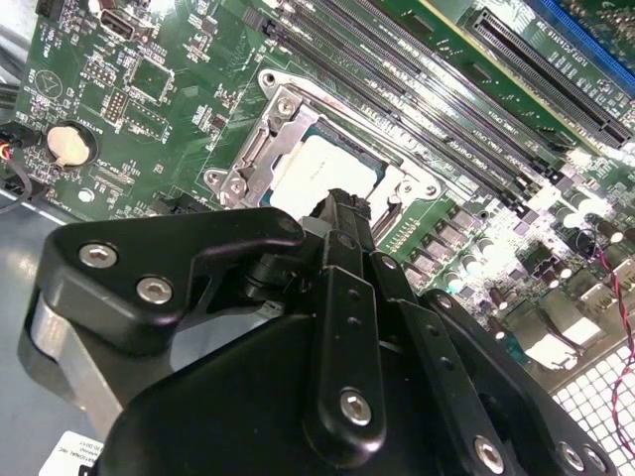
### distance from camera to the spot at pixel [200, 299]? Use mm.
93

### Would you say the spot at pixel [516, 128] sits under 100 millimetres away from the camera?
no

### Depth comparison between the spot at pixel [151, 271] and the spot at pixel [605, 354]: which is farther?
spot at pixel [605, 354]

### Give me the depth of the spot at pixel [205, 227]. Use mm.
92

### Guess how far the spot at pixel [237, 355] is from the lens. Use mm.
70

### the depth at the spot at pixel [60, 388]? Use mm.
76

### How far off is the spot at pixel [237, 355] from the spot at pixel [516, 128]? Use mm.
168

